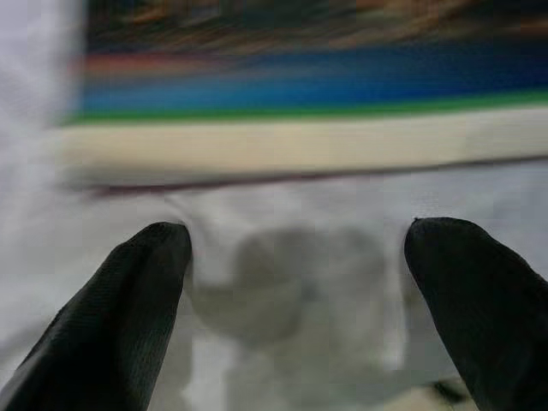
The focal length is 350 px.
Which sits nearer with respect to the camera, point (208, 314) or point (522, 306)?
point (522, 306)

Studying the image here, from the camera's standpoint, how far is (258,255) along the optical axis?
0.11m

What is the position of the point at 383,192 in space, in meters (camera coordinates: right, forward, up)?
(0.033, 0.105, 0.003)

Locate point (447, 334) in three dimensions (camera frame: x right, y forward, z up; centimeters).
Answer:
(4.1, 8.1, -3.1)

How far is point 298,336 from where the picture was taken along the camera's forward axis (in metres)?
0.12

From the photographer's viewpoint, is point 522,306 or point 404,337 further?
point 404,337

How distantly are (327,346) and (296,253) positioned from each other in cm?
3.5

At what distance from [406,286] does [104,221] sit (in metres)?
0.09

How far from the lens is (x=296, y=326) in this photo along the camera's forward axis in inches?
4.52

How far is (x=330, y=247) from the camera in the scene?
107mm

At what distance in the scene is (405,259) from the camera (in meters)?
0.10

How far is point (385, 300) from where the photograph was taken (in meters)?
0.11

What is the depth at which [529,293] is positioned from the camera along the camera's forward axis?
0.06 metres

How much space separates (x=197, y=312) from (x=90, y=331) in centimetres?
5.2

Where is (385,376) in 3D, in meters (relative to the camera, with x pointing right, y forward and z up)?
(0.034, 0.107, -0.054)

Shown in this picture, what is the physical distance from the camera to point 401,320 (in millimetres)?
105

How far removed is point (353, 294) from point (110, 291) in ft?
0.23

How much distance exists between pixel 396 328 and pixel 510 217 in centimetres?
5.0

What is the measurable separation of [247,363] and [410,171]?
0.08 metres

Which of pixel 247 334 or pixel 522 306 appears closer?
pixel 522 306

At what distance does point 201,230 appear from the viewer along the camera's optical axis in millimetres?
103
